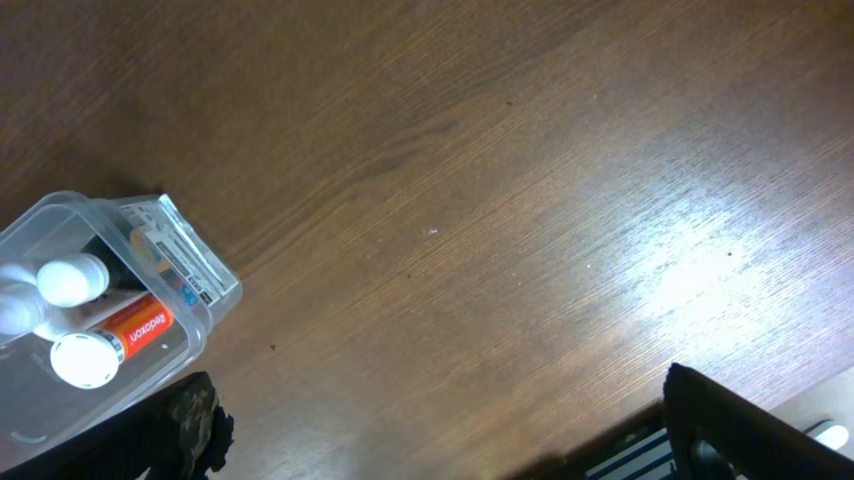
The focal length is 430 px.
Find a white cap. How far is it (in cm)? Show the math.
Location: (72, 279)
Edges: (64, 256), (81, 302)
Apparent size = √((81 - 64)² + (302 - 256)²) = 49 px
Real size ≈ 2.9 cm
Depth = focal length × real size / apparent size = 430 × 2.9 / 49 = 25.4 cm
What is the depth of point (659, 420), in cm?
8.8
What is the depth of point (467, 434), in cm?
40.7
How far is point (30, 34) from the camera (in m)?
0.329
